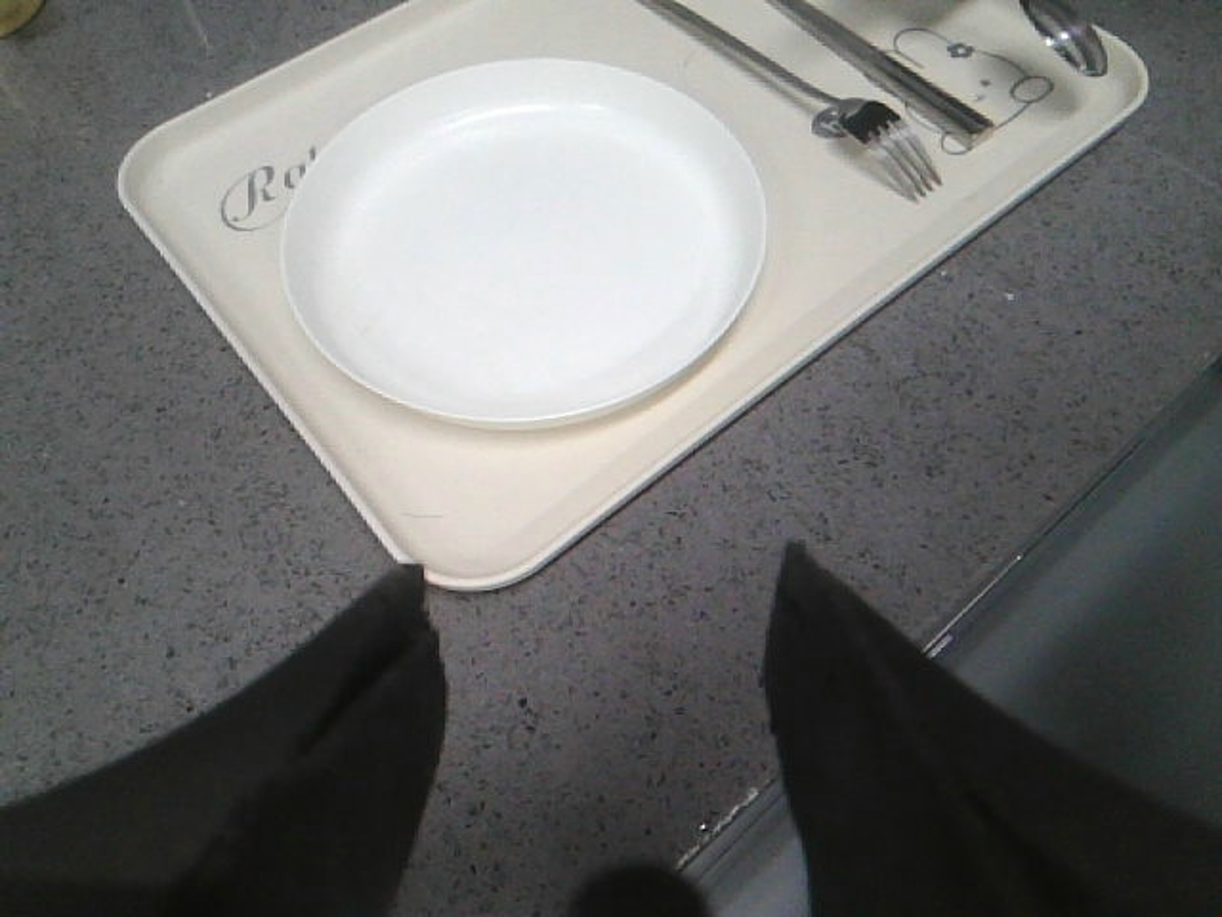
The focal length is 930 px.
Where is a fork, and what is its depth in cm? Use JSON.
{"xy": [871, 123], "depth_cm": 39.2}
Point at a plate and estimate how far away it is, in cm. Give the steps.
Position in the image: (524, 243)
Endpoints: (283, 243), (764, 243)
Size in pixels = 764 - 283 = 481 px
Real size ≈ 18.2 cm
Distance from the camera = focal length × real size / size in pixels = 930 × 18.2 / 481 = 35.2 cm
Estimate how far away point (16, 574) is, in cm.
30.8
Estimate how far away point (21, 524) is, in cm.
31.8
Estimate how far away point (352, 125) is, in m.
0.39
